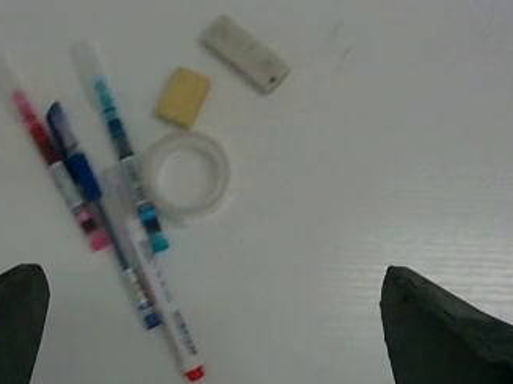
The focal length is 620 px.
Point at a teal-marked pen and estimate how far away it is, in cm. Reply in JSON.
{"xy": [113, 132], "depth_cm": 36.9}
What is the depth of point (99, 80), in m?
0.377
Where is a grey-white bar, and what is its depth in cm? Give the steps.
Position in the image: (242, 54)
Edge pixels: (209, 26), (282, 83)
Apparent size = sqrt((282 - 209)**2 + (83 - 26)**2) = 93 px
Actual size ~ 5.7 cm
Distance from the camera = focal length * actual size / apparent size = 620 * 5.7 / 93 = 38.0 cm
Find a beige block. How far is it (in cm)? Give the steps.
Position in the image: (184, 96)
Edge pixels: (169, 123), (195, 71)
Apparent size = sqrt((195 - 169)**2 + (123 - 71)**2) = 58 px
Actual size ~ 3.5 cm
Distance from the camera = focal length * actual size / apparent size = 620 * 3.5 / 58 = 37.4 cm
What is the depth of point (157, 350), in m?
0.355
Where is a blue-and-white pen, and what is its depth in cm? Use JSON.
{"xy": [77, 166], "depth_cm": 36.7}
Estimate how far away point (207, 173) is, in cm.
36.8
